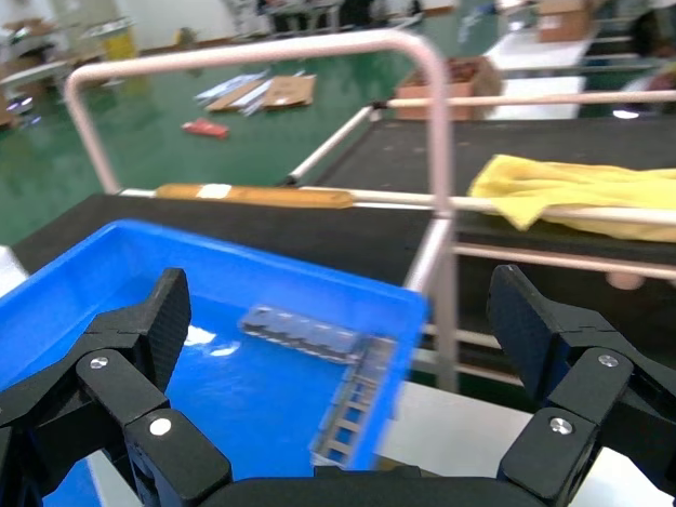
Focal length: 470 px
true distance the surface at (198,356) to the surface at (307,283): 4.5 inches
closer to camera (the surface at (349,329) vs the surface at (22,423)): the surface at (22,423)
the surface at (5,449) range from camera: 3.1 inches
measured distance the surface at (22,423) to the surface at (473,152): 53.5 inches
